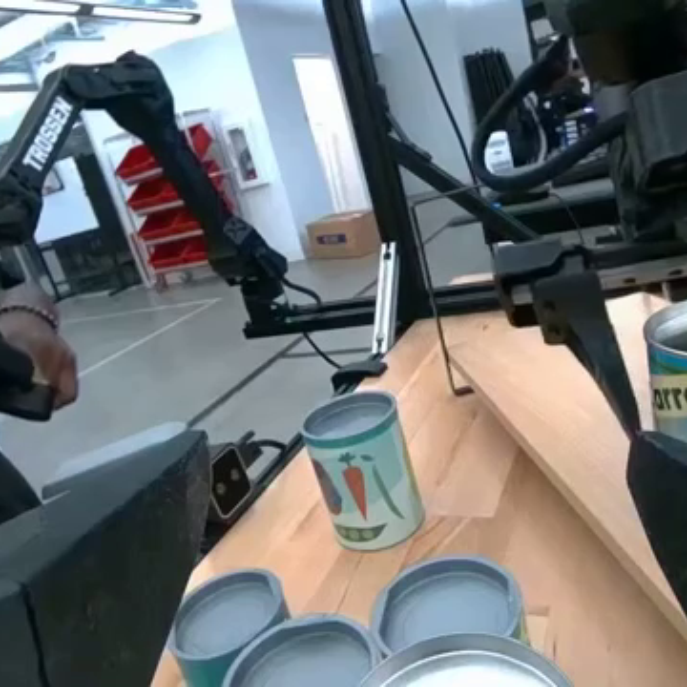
Query: Do you think the cardboard box or the can at (352, 428) is closer to the camera?
Result: the can
Query: How long is the can at (352, 428) please? Report lengths in meters. Roughly is fine.
Result: 0.1 m
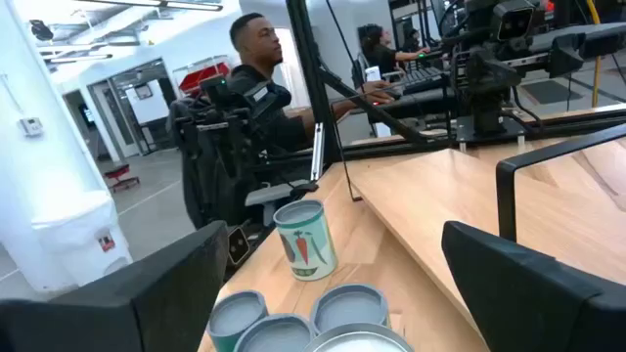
Query: How long is the low teal can please? Report lengths in meters. Roughly is fine.
Result: 0.1 m
